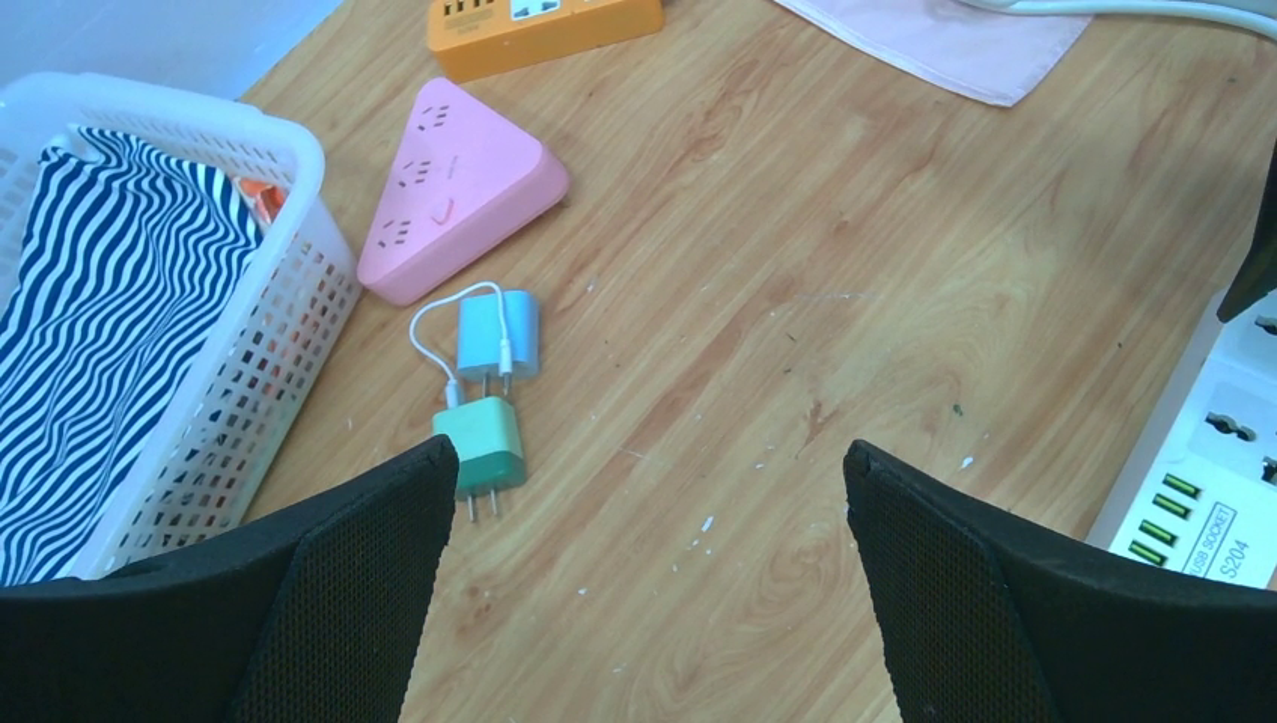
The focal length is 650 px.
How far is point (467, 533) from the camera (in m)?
0.34
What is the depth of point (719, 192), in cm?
38.2
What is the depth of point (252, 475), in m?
0.36
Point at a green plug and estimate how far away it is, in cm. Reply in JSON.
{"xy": [481, 428], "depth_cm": 33.4}
